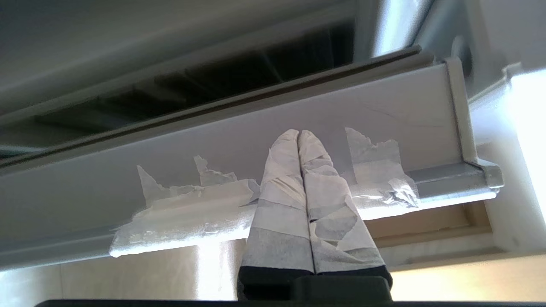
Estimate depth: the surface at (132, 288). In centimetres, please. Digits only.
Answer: 139.3
